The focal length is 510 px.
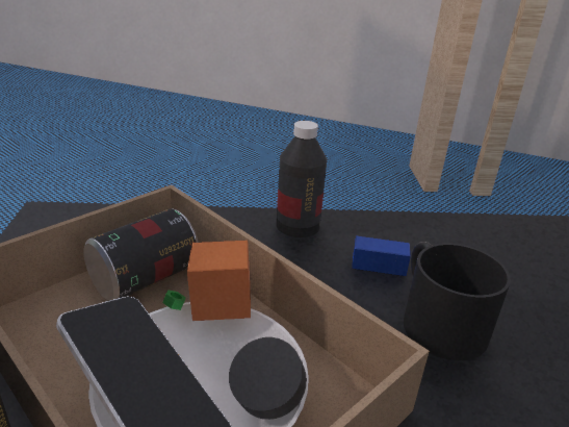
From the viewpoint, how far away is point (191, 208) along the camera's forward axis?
628 mm

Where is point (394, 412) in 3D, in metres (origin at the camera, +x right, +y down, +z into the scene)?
(0.092, 0.167, 0.435)

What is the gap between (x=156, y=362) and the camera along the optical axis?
420mm

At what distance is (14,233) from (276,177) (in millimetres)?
1641

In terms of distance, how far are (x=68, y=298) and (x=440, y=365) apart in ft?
1.32

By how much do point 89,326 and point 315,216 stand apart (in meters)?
0.35

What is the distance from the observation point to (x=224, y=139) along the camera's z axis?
2615mm

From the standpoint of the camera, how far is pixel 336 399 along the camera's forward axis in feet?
1.55

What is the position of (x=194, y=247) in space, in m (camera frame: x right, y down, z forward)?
(-0.090, 0.033, 0.508)

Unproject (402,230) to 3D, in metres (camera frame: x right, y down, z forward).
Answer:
(0.167, 0.024, 0.737)

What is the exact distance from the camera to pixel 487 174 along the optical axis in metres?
2.17

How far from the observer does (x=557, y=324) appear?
58.4 centimetres

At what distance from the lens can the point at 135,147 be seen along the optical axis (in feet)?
8.10

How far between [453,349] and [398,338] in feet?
0.35

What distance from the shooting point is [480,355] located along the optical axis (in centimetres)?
53.5

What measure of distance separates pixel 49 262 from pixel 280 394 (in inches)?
12.55

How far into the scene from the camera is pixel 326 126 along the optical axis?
2.84 metres
